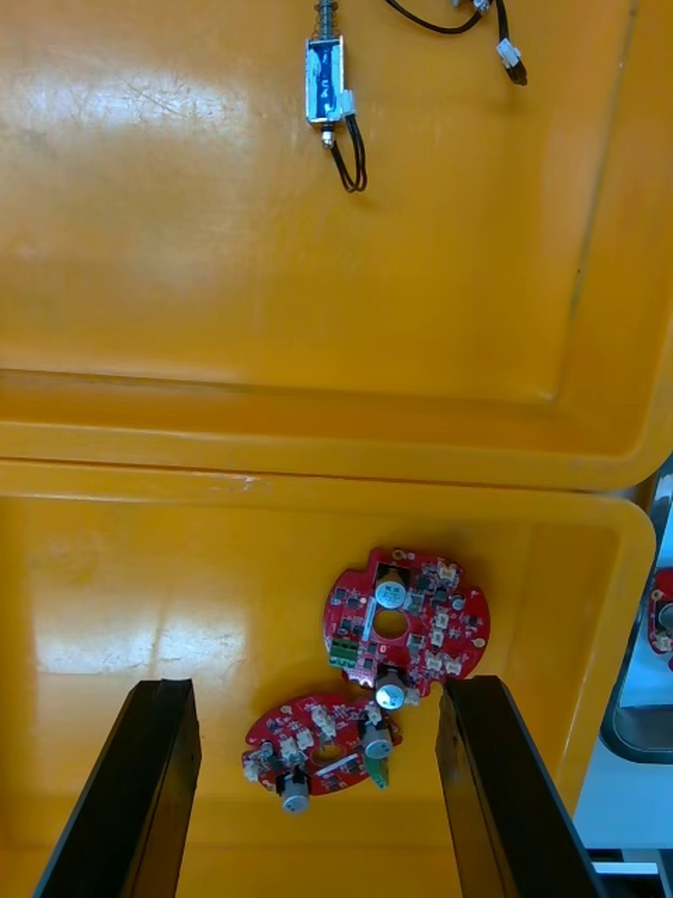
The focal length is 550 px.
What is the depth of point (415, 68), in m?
0.232
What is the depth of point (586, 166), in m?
0.247
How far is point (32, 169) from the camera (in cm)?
23.6
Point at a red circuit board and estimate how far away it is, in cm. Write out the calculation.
Pixel: (445, 622)
Endpoints: (327, 602), (487, 643)
Apparent size = √((487 - 327)² + (643 - 602)²) = 165 px
Real size ≈ 9.1 cm
Depth = focal length · real size / apparent size = 550 · 9.1 / 165 = 30.3 cm
